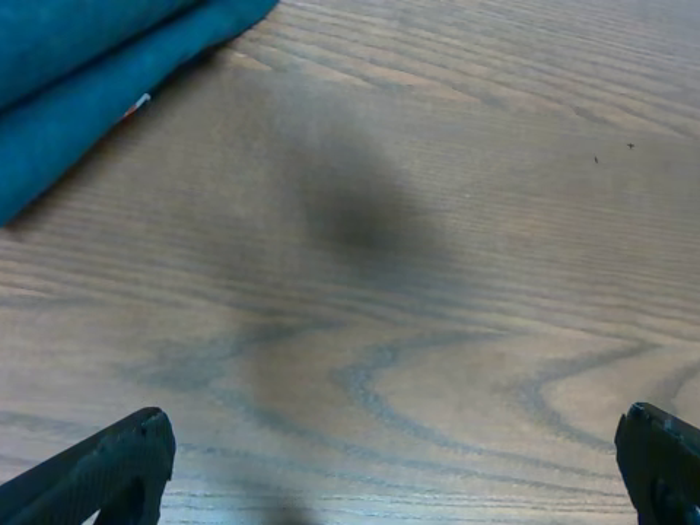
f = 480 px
* **less depth (point (x=484, y=22) vs point (x=164, y=438)):** point (x=164, y=438)
* **camera range to point (x=426, y=352):** 11.5 inches
* **nearest to cam (point (x=362, y=375)|point (x=530, y=171)):** point (x=362, y=375)
* **point (x=164, y=438) distance from point (x=426, y=352):** 8.4 inches
* **measured distance point (x=362, y=375) to point (x=56, y=381):** 6.5 inches
* **distance camera to point (x=607, y=391):** 11.5 inches
* **depth at point (x=56, y=381):** 10.6 inches
